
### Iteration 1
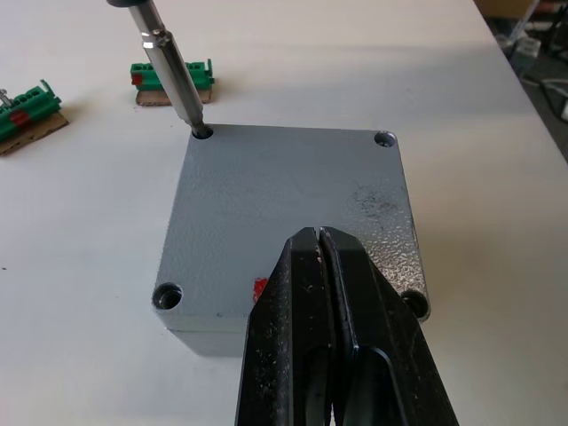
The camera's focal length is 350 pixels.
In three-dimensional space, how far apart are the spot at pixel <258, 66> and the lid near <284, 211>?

That's roughly 15.9 centimetres.


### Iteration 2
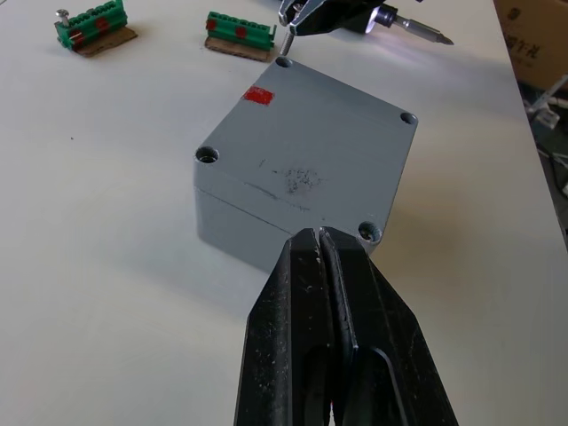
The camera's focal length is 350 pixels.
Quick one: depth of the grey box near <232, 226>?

Maybe 14.2 centimetres.

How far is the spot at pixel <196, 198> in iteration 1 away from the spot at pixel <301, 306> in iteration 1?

Around 6.0 centimetres, point to point.


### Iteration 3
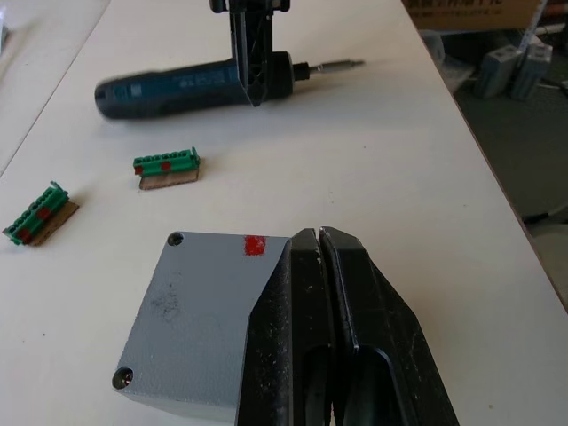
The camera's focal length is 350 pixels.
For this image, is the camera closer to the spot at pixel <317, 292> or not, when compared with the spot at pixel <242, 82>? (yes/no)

Yes

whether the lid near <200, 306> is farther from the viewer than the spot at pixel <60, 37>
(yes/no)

No

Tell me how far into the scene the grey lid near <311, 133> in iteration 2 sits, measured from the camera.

Looks like 14.1 centimetres.


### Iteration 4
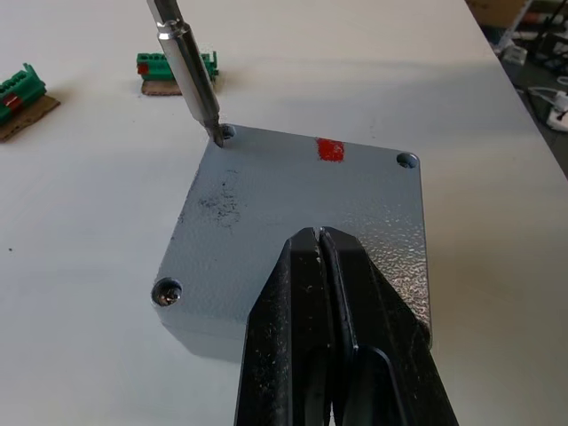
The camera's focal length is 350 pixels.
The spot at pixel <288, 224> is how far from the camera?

10.5 centimetres from the camera.

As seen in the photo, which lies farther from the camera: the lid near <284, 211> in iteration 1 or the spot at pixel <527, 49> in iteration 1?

The spot at pixel <527, 49> in iteration 1.

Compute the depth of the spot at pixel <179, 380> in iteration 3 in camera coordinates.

Looks like 12.6 centimetres.

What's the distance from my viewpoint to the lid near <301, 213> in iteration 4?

Depth: 10.8 centimetres.

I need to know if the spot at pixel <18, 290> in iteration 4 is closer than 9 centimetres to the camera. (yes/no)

No

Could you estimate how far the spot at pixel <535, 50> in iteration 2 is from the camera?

Around 110.7 centimetres.

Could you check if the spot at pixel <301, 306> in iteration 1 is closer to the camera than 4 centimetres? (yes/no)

No

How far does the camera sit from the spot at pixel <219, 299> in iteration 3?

14.3 centimetres, roughly.

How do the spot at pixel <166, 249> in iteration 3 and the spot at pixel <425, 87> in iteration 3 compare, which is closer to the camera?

That's the spot at pixel <166, 249> in iteration 3.

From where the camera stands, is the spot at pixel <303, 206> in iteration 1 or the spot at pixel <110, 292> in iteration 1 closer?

Should be the spot at pixel <303, 206> in iteration 1.

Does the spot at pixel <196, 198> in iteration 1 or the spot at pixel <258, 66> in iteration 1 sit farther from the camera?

The spot at pixel <258, 66> in iteration 1 is further away.

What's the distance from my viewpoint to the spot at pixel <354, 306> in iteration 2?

About 6.3 centimetres from the camera.

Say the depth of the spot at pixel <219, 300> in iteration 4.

Roughly 9.2 centimetres.

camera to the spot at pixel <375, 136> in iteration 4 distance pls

Looks like 20.2 centimetres.

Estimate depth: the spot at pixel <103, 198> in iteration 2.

The depth is 16.2 centimetres.

